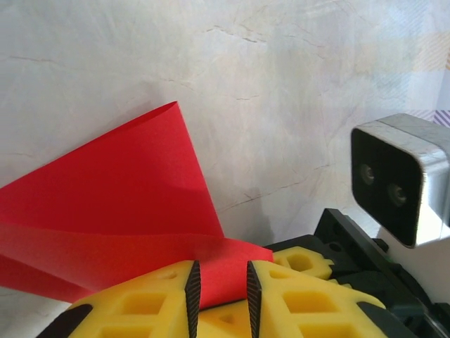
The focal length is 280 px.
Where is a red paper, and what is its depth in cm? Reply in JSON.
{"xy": [121, 209], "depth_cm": 9.3}
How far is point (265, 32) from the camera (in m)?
0.136
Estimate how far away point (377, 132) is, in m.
0.108
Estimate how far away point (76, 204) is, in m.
0.082
